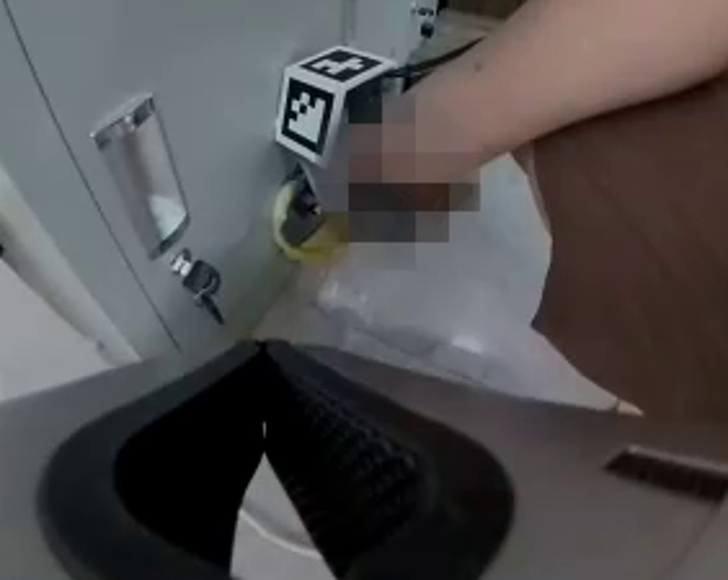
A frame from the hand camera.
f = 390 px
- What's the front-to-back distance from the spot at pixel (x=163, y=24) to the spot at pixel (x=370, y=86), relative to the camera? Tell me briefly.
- The spot at pixel (x=370, y=86) sits 119 mm further back.
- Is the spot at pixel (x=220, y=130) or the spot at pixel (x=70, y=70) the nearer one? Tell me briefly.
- That's the spot at pixel (x=70, y=70).
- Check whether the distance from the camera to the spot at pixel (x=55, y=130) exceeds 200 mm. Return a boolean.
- False
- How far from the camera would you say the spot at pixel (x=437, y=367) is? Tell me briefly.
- The camera is 491 mm from the spot at pixel (x=437, y=367).
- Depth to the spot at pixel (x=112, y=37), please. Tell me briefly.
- The spot at pixel (x=112, y=37) sits about 121 mm away.
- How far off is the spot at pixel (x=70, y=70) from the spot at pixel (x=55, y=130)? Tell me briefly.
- About 28 mm.
